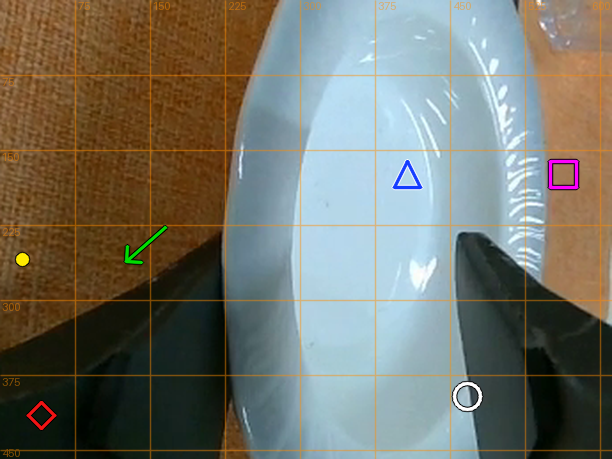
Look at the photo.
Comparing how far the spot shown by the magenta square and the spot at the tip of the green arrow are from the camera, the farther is the spot shown by the magenta square.
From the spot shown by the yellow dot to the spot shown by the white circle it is 14.7 cm.
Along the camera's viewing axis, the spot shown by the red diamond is 6.6 cm out.
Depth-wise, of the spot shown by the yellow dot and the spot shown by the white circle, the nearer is the spot shown by the yellow dot.
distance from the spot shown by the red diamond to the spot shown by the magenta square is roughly 35.5 cm
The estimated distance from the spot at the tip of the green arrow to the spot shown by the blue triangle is 10.4 cm.
